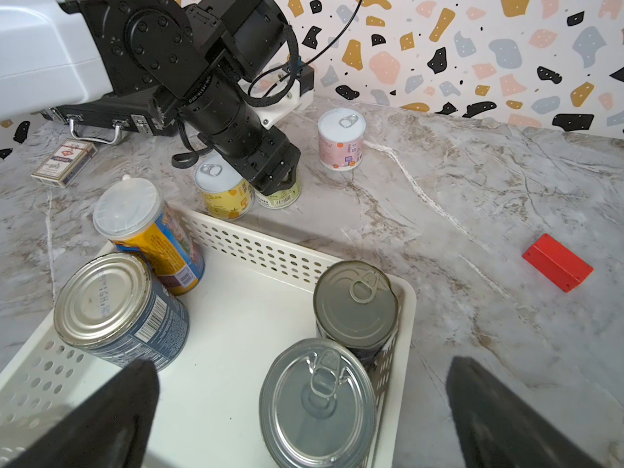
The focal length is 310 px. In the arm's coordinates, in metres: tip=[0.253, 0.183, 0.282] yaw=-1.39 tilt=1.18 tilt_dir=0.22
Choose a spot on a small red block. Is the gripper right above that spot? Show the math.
Small red block: pixel (551, 257)
Spot straight below the gripper: (327, 436)
Error right in the picture ~ 0.269 m
Error up in the picture ~ 0.170 m
Picture right, in the arm's axes = (cos(yaw), sin(yaw)) = (cos(-1.39), sin(-1.39)) = (0.180, -0.984)
Picture up, in the arm's axes = (-sin(yaw), cos(yaw)) = (0.984, 0.180)
Move = error right * picture right + error up * picture up = 0.269 * (0.180, -0.984) + 0.170 * (0.984, 0.180) = (0.216, -0.234) m
New position = tip + move = (0.253, 0.183) + (0.216, -0.234) = (0.469, -0.051) m
Distance to move = sqrt(0.216**2 + (-0.234)**2) = 0.318 m
Lined up (within 0.02 m)? 0.318 >= 0.02, so no
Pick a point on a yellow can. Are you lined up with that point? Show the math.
Yellow can: pixel (226, 190)
Spot straight below the gripper: (327, 436)
Error right in the picture ~ -0.129 m
Error up in the picture ~ 0.256 m
Picture right, in the arm's axes = (cos(yaw), sin(yaw)) = (cos(-1.39), sin(-1.39)) = (0.180, -0.984)
Picture up, in the arm's axes = (-sin(yaw), cos(yaw)) = (0.984, 0.180)
Move = error right * picture right + error up * picture up = -0.129 * (0.180, -0.984) + 0.256 * (0.984, 0.180) = (0.229, 0.173) m
New position = tip + move = (0.253, 0.183) + (0.229, 0.173) = (0.482, 0.356) m
Distance to move = sqrt(0.229**2 + 0.173**2) = 0.287 m
Lined up (within 0.02 m)? 0.287 >= 0.02, so no
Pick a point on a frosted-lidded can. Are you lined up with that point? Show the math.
Frosted-lidded can: pixel (134, 217)
Spot straight below the gripper: (327, 436)
Error right in the picture ~ -0.176 m
Error up in the picture ~ 0.154 m
Picture right, in the arm's axes = (cos(yaw), sin(yaw)) = (cos(-1.39), sin(-1.39)) = (0.180, -0.984)
Picture up, in the arm's axes = (-sin(yaw), cos(yaw)) = (0.984, 0.180)
Move = error right * picture right + error up * picture up = -0.176 * (0.180, -0.984) + 0.154 * (0.984, 0.180) = (0.120, 0.201) m
New position = tip + move = (0.253, 0.183) + (0.120, 0.201) = (0.373, 0.384) m
Distance to move = sqrt(0.120**2 + 0.201**2) = 0.234 m
Lined up (within 0.02 m)? 0.234 >= 0.02, so no
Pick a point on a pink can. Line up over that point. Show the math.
Pink can: pixel (340, 125)
Spot straight below the gripper: (327, 436)
Error right in the picture ~ 0.032 m
Error up in the picture ~ 0.374 m
Picture right, in the arm's axes = (cos(yaw), sin(yaw)) = (cos(-1.39), sin(-1.39)) = (0.180, -0.984)
Picture up, in the arm's axes = (-sin(yaw), cos(yaw)) = (0.984, 0.180)
Move = error right * picture right + error up * picture up = 0.032 * (0.180, -0.984) + 0.374 * (0.984, 0.180) = (0.374, 0.036) m
New position = tip + move = (0.253, 0.183) + (0.374, 0.036) = (0.627, 0.219) m
Distance to move = sqrt(0.374**2 + 0.036**2) = 0.376 m
Lined up before moving (within 0.02 m)? 0.376 >= 0.02, so no
